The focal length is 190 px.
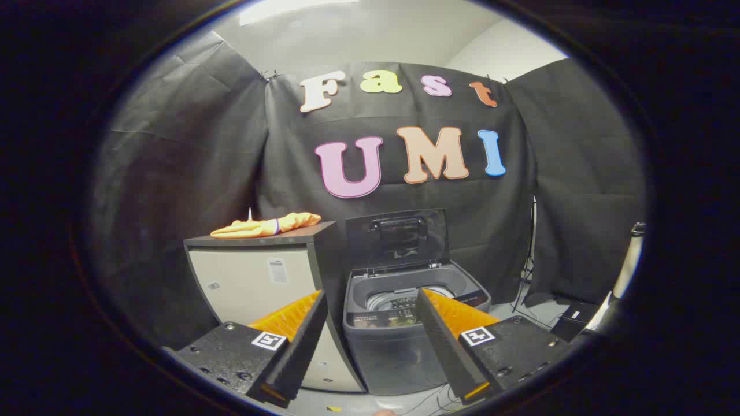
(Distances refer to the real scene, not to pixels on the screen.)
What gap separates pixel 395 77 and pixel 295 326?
1.257 meters

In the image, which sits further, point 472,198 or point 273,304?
point 472,198

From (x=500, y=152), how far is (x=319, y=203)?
103.7 centimetres

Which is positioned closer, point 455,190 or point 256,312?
point 256,312

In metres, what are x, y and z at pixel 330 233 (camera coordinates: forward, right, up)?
(0.487, -0.115, -0.053)

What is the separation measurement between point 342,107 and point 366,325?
1030 millimetres

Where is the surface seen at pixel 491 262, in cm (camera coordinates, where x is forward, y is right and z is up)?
(91.9, 67.7, -31.3)

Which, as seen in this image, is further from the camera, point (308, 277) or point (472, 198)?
point (472, 198)

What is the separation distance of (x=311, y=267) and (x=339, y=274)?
0.679ft

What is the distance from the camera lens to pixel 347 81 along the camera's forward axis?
0.800m

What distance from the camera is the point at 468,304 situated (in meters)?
0.394

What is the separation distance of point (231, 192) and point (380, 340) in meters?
0.785

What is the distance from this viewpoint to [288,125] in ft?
2.656

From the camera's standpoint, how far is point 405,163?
833 mm

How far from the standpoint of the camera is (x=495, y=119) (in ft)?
2.760

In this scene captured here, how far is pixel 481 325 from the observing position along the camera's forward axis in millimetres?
78

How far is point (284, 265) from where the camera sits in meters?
0.322

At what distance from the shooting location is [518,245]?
914mm

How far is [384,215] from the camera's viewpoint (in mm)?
627

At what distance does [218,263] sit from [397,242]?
545mm

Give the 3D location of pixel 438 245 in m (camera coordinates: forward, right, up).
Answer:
(0.647, 0.228, -0.125)
